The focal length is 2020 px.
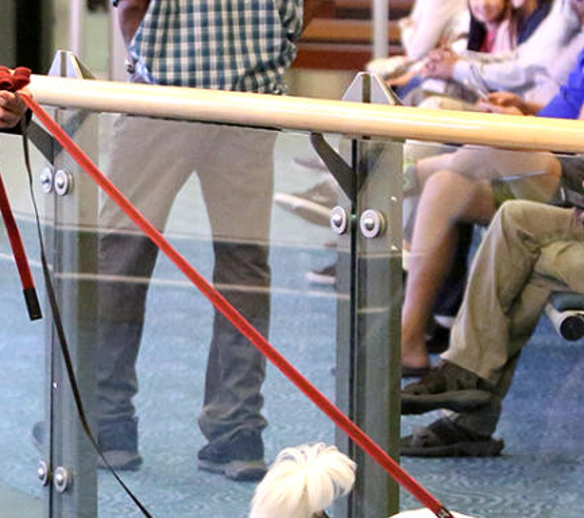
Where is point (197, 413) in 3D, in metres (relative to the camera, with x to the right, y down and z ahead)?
(-0.18, 0.30, 3.88)

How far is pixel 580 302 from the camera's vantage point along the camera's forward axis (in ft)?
11.3

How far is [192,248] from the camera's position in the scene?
383 centimetres

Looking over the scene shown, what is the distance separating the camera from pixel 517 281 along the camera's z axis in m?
3.51

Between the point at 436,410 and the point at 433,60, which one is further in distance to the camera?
the point at 433,60

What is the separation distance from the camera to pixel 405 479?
3.06 m

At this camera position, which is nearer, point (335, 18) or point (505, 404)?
point (505, 404)

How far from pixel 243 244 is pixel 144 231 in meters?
0.22

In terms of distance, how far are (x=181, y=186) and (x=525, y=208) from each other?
698 mm

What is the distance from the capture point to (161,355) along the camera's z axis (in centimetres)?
393

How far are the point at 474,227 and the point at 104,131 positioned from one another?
0.78m

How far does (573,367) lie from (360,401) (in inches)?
15.1

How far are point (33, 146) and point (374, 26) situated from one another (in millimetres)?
7881

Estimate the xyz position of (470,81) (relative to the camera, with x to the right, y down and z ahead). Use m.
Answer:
(0.66, -0.66, 7.55)

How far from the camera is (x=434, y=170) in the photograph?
3.52m

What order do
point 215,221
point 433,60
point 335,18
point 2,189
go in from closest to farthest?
point 2,189 → point 215,221 → point 433,60 → point 335,18

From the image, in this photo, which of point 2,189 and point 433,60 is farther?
point 433,60

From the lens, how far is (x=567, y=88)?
672 cm

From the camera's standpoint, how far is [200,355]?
3.88m

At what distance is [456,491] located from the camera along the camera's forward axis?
351 centimetres

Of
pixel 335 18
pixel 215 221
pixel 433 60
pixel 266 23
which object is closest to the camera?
pixel 215 221

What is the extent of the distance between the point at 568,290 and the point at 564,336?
0.28ft

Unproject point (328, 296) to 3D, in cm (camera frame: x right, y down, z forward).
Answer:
(6, 7, 360)
